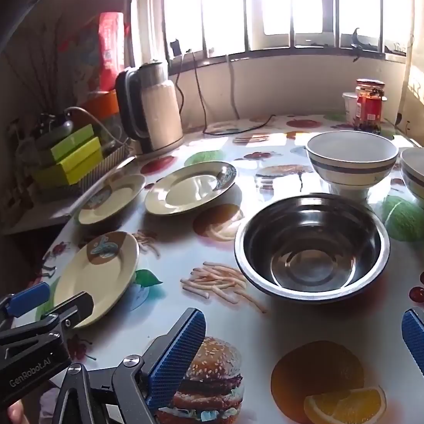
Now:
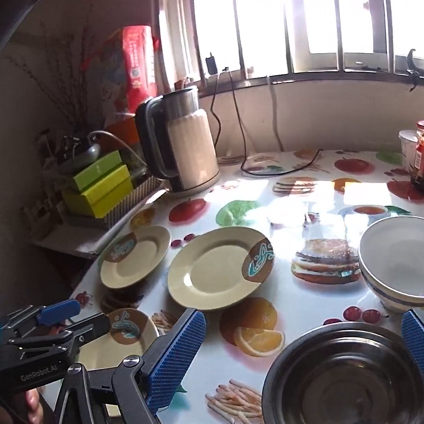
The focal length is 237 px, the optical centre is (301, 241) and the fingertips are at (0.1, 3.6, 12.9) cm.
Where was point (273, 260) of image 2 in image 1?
[236, 176]
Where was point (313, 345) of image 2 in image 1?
[276, 212]
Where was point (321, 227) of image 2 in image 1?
[276, 159]
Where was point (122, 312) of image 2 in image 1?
[101, 238]
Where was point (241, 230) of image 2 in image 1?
[208, 164]
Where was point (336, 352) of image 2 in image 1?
[298, 219]
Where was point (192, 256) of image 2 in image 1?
[166, 186]
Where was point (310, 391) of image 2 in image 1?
[279, 256]
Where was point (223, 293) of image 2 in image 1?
[194, 203]
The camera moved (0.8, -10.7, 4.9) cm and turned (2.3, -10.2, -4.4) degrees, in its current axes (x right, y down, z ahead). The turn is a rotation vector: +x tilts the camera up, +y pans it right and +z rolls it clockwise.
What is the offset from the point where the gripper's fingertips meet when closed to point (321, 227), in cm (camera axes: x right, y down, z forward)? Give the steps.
Same point in image 1: (276, 159)
Lens distortion: too large to triangulate
Depth ≈ 35.4 cm
Right of the camera = (x − centre x) × depth / focal length = (321 − 301) × 35.4 / 237 = 3.0 cm
Down from the camera = (y − centre y) × depth / focal length = (227 − 241) × 35.4 / 237 = -2.1 cm
From the fingertips = (right, down, depth) − fingertips = (3.0, -2.1, 35.4) − (0.1, 3.6, 12.9) = (2.9, -5.7, 22.5) cm
If I closed now, would that point be between the fingertips? no
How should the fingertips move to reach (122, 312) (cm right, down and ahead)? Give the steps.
Same point in image 1: (101, 238)
Lens distortion: too large to triangulate
Depth ≈ 23.6 cm
Right of the camera ≈ -23.6 cm
Down from the camera ≈ 9.4 cm
From the fingertips = (right, down, depth) − fingertips = (-23.6, 9.4, 23.6) − (0.1, 3.6, 12.9) = (-23.7, 5.8, 10.7) cm
If I closed now, would that point be between the fingertips? no
